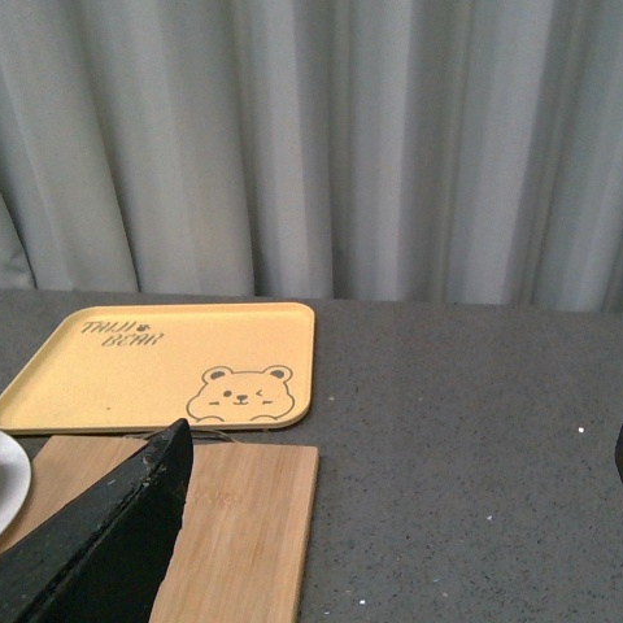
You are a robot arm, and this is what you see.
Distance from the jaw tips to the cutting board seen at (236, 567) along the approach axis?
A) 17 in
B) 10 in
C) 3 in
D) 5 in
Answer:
D) 5 in
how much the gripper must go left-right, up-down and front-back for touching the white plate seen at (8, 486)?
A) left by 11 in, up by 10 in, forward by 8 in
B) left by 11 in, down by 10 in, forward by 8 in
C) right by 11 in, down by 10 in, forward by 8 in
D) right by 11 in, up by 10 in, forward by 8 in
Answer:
B) left by 11 in, down by 10 in, forward by 8 in
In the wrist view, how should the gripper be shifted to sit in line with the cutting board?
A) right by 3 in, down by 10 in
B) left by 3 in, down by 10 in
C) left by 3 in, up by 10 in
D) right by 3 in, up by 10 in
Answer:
B) left by 3 in, down by 10 in
